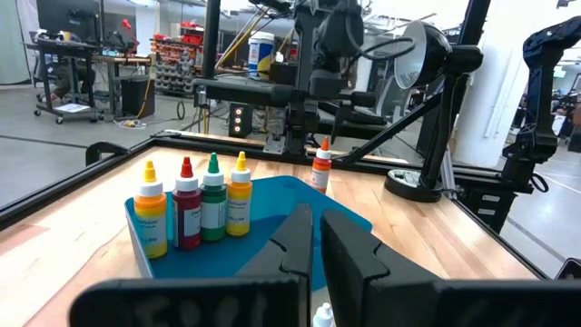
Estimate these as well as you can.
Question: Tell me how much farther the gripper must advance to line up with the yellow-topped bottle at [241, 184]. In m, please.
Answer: About 0.283m.

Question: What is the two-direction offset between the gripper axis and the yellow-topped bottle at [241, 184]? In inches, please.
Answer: It's 3.3in to the left and 4.3in down in the gripper's frame.

